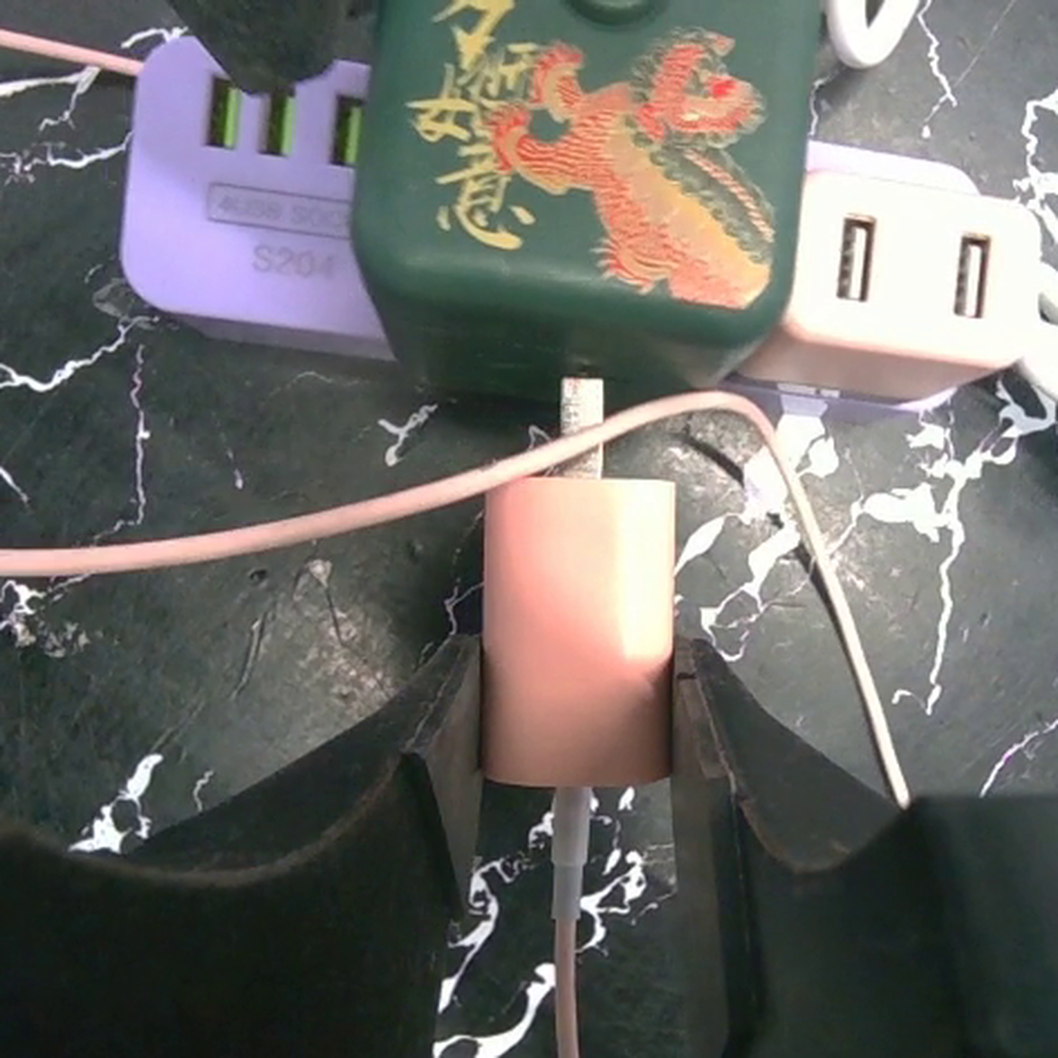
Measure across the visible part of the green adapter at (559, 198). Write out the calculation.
Physical size: about 5.4 cm
Endpoints: (355, 198), (799, 198)
Size in the image = 799 - 355 = 444 px
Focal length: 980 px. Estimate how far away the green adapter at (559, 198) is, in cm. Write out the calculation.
Depth = focal length * physical size / size in the image = 980 * 5.4 / 444 = 11.9 cm
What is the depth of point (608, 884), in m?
0.219
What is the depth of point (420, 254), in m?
0.116
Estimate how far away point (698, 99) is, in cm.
12.0
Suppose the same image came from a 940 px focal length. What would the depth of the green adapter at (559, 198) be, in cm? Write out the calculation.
Depth = focal length * physical size / size in the image = 940 * 5.4 / 444 = 11.4 cm
